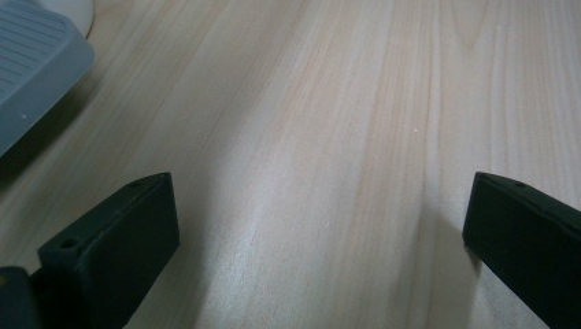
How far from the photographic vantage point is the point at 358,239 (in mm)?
95

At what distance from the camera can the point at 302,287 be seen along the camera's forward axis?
0.089 m

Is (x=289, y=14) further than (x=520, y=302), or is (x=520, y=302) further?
(x=289, y=14)

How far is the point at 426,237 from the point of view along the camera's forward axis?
0.314 feet

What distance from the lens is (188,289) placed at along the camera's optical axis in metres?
0.088

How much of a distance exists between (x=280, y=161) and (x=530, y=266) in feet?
0.246

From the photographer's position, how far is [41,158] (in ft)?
0.355

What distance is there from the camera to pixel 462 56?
13.3cm

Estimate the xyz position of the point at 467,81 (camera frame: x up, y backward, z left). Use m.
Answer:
(0.035, -0.126, -0.077)

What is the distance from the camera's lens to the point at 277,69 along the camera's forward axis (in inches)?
5.07

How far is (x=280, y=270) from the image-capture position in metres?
0.091

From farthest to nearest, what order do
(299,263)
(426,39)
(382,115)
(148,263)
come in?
(426,39), (382,115), (299,263), (148,263)

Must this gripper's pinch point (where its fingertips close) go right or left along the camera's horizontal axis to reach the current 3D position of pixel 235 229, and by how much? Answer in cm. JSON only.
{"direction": "left", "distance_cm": 2.8}

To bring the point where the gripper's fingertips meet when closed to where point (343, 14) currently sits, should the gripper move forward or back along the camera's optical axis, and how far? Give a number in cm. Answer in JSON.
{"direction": "forward", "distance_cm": 3.3}

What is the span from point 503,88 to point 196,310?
0.475 feet

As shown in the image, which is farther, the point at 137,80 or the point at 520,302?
the point at 137,80

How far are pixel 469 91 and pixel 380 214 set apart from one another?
0.070 meters

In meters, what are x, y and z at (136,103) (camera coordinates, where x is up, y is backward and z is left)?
(0.025, -0.120, 0.062)

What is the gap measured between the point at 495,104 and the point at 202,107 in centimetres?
11.9

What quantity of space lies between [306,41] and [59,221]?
0.392 feet

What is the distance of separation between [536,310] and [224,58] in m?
0.133

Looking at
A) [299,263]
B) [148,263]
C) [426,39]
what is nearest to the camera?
[148,263]

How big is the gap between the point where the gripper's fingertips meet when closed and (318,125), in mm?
22

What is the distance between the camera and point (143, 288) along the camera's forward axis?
69mm

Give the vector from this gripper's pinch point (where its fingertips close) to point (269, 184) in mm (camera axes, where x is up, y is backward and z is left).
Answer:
(-1, 8, 18)

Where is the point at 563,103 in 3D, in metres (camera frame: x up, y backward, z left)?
(0.025, -0.121, -0.113)

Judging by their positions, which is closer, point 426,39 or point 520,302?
point 520,302
